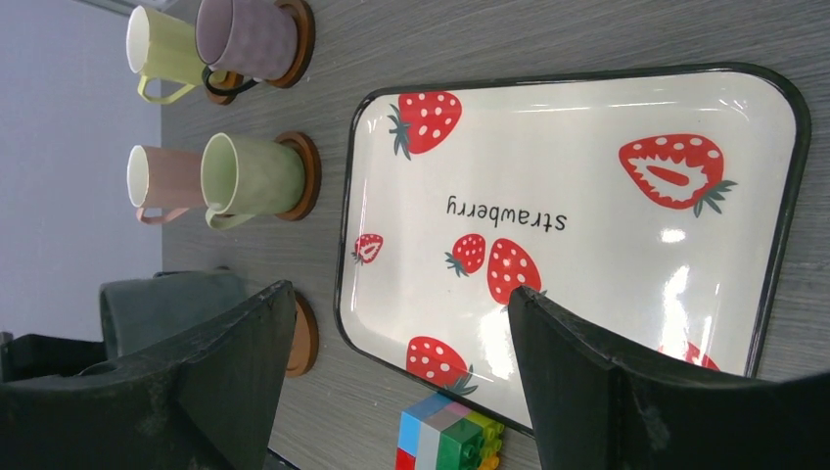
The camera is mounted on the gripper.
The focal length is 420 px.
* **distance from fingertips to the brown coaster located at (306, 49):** 0.436 m
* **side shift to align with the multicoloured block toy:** Right: 0.031 m
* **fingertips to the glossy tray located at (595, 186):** 0.206 m
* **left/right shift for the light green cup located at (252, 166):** Left: 0.161 m
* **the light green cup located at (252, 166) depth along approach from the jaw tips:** 0.261 m
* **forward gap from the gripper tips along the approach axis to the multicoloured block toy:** 0.007 m
